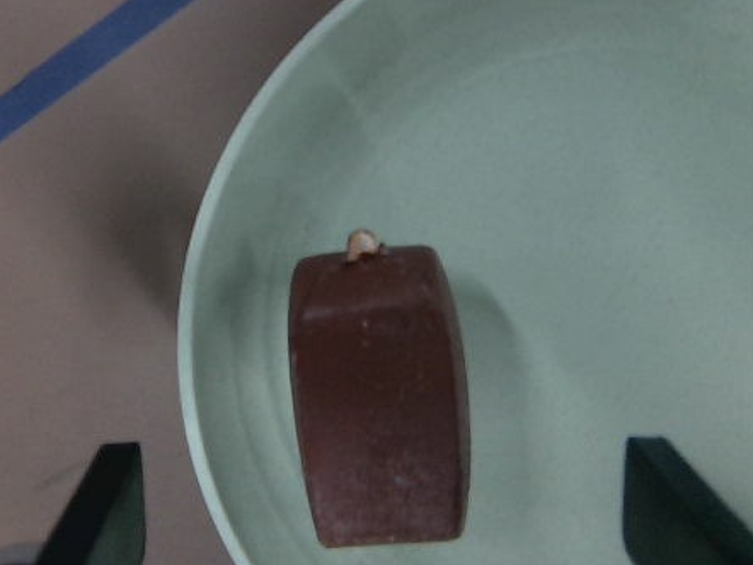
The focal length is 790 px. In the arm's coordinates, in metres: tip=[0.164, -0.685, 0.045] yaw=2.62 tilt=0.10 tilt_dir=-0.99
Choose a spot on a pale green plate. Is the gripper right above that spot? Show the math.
Pale green plate: pixel (590, 97)
Spot straight below the gripper: (377, 458)
Error right in the picture ≈ 0.051 m
Error up in the picture ≈ 0.074 m
Picture right, in the arm's axes = (cos(yaw), sin(yaw)) = (cos(2.62), sin(2.62)) = (-0.867, 0.498)
Picture up, in the arm's axes = (-sin(yaw), cos(yaw)) = (-0.498, -0.867)
Move = error right · picture right + error up · picture up = 0.051 · (-0.867, 0.498) + 0.074 · (-0.498, -0.867) = (-0.081, -0.039) m
Target = tip + move = (0.164, -0.685) + (-0.081, -0.039) = (0.083, -0.724) m
Distance to move = √((-0.081)² + (-0.039)²) = 0.090 m
Lined up (within 0.02 m)? 0.090 ≥ 0.02, so no
